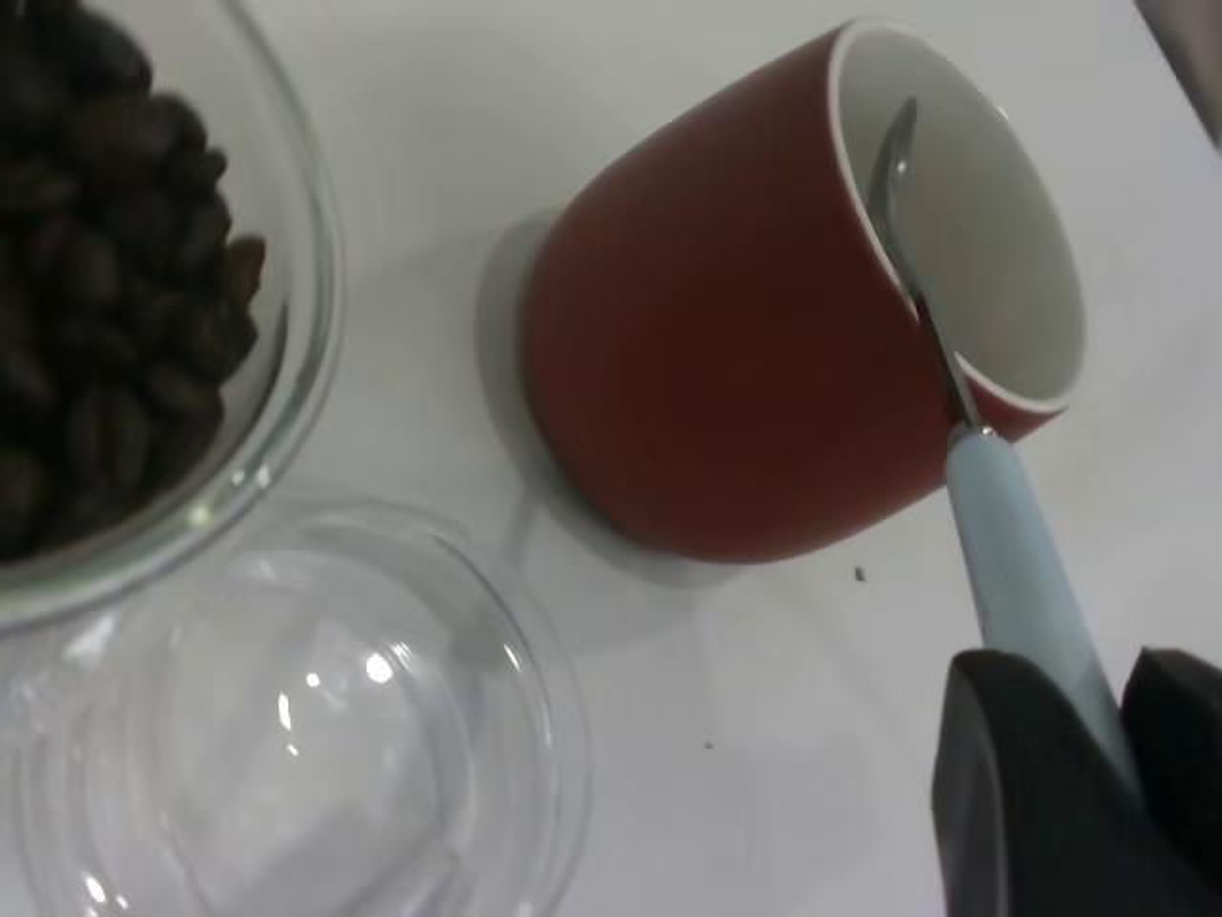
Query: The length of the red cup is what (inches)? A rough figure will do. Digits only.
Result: 5
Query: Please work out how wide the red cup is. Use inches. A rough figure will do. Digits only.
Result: 3
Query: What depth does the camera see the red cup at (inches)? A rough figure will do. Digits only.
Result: 8
